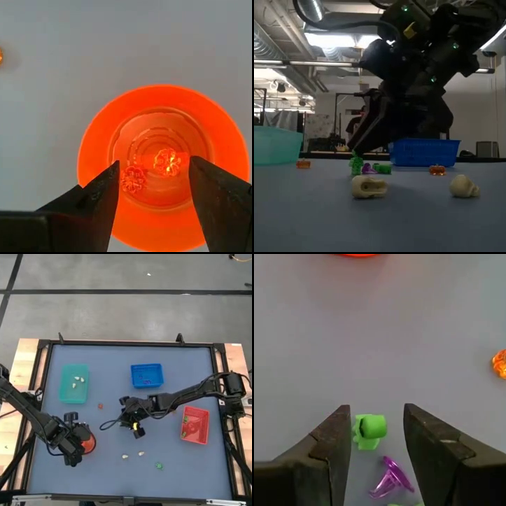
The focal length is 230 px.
**Current distance from fingertips to the purple trinket at [390, 477]?
Options: 76 mm | 42 mm**
42 mm

